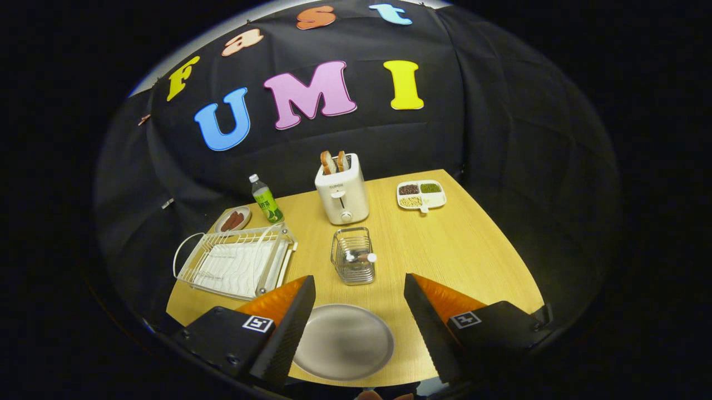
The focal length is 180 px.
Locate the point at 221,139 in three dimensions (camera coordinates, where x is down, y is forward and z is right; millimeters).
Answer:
(-359, 600, -643)

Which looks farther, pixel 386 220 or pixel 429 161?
pixel 429 161

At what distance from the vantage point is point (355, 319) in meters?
0.263

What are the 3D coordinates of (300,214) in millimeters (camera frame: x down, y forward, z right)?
(27, 609, -207)

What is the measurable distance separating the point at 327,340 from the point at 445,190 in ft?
1.906

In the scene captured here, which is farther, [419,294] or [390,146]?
[390,146]

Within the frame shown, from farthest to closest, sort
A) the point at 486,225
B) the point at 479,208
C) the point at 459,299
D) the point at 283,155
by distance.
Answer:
the point at 283,155 → the point at 479,208 → the point at 486,225 → the point at 459,299

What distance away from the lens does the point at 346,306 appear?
277 mm

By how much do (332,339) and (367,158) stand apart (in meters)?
0.751

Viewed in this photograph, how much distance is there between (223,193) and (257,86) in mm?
637

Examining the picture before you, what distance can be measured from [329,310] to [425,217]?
35.6 cm

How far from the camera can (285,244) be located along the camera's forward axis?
0.455m

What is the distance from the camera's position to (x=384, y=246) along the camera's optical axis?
0.417 metres

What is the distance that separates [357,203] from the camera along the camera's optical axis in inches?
18.96

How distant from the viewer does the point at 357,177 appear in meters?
0.458

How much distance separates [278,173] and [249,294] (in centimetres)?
61.1

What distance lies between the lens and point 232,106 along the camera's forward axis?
521 millimetres

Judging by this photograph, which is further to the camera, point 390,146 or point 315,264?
point 390,146

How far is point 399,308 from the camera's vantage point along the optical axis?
276 mm

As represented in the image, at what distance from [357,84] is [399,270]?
75.1 centimetres

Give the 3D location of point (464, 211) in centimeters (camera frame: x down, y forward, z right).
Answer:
(1.3, 45.5, 29.5)

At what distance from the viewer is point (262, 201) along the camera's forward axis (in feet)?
1.737

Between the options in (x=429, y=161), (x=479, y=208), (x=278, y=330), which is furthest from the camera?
(x=429, y=161)
